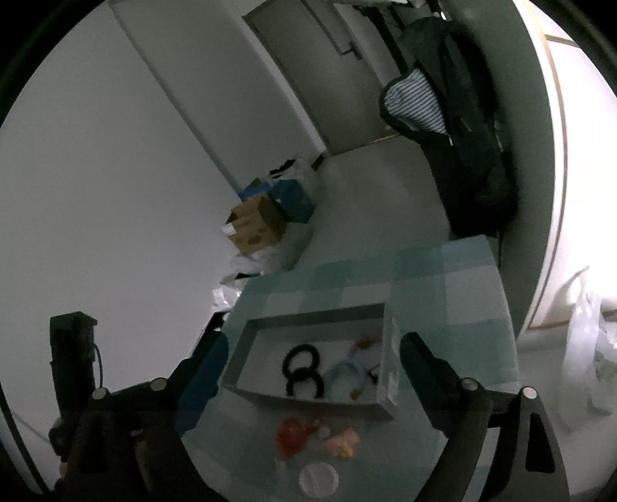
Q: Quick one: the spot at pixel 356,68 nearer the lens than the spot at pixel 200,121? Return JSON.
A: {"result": false}
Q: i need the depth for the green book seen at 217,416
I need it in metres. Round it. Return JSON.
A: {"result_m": null}
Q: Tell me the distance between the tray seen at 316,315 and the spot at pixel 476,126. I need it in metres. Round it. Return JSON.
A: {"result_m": 0.38}
